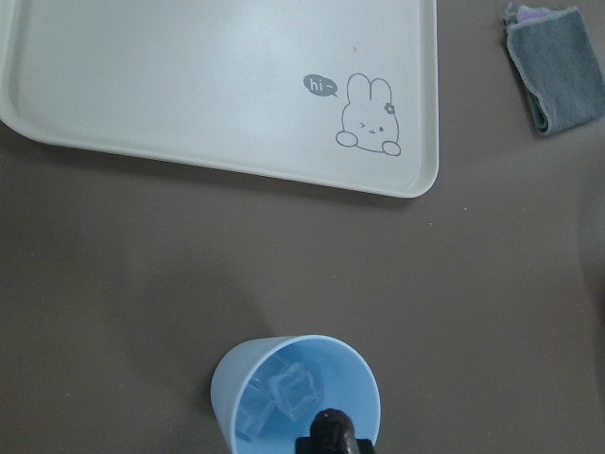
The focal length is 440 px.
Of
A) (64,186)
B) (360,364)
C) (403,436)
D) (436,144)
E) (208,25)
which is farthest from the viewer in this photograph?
(436,144)

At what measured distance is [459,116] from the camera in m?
0.39

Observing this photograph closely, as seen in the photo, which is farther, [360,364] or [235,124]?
[235,124]

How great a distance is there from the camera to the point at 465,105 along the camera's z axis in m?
0.40

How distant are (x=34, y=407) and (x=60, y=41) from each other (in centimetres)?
20.4

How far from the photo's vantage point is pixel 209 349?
0.27 metres

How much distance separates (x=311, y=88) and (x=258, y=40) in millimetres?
50

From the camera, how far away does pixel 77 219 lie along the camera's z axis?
0.25 metres

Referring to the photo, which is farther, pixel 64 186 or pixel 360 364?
pixel 64 186

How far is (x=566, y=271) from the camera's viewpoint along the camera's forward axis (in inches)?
16.76

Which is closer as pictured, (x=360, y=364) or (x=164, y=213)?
(x=360, y=364)

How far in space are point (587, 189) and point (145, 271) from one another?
44.3cm

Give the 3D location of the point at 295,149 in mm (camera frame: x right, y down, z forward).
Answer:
(-5, -57, 313)

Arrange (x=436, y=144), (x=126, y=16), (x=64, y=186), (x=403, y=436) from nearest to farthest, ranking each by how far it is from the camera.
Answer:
(x=64, y=186)
(x=126, y=16)
(x=403, y=436)
(x=436, y=144)

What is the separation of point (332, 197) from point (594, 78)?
35.7 cm

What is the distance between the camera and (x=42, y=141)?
23.8 centimetres

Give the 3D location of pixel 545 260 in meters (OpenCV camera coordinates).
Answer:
(0.229, 0.029, 0.415)

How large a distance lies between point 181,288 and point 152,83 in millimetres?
129

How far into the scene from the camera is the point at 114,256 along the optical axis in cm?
25.3

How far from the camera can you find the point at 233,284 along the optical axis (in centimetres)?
28.1

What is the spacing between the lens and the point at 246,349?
0.24 m

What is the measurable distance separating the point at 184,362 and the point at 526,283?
307 mm

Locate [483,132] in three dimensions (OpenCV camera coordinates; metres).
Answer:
(0.164, -0.088, 0.400)
